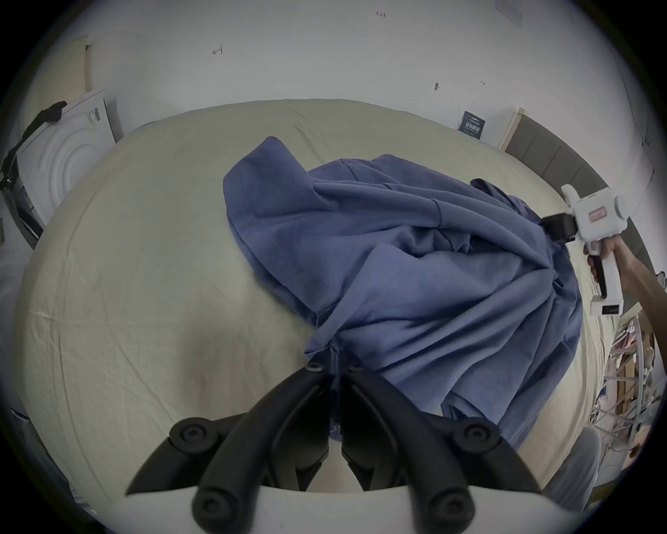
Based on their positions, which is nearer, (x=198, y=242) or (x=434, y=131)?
(x=198, y=242)

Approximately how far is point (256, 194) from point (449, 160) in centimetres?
37.4

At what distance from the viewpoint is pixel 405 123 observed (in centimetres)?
46.1

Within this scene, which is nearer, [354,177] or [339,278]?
[339,278]

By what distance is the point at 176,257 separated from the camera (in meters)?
0.127

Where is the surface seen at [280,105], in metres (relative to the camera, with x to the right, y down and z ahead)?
(-0.164, -0.498, 0.457)

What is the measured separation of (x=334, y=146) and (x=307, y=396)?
0.989 feet

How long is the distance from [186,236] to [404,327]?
18.7 centimetres

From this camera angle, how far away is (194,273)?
0.404 feet

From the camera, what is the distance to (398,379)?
0.348ft

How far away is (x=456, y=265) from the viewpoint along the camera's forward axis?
0.137 metres

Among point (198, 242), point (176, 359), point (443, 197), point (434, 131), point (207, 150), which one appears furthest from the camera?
point (434, 131)

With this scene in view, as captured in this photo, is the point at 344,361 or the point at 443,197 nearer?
the point at 344,361

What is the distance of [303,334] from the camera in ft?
0.383

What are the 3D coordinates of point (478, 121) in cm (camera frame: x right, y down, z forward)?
(81.9, -82.9, 71.1)

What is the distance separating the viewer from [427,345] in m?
0.111

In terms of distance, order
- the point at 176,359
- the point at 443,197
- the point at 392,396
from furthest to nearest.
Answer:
the point at 443,197 → the point at 176,359 → the point at 392,396

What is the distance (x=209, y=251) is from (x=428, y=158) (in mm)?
357

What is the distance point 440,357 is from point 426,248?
0.085 metres

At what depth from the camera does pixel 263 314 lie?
0.119 m

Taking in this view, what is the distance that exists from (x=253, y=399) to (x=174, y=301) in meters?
0.086

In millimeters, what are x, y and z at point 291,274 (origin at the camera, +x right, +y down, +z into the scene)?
(-28, 5, 133)

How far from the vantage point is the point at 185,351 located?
3.68 inches
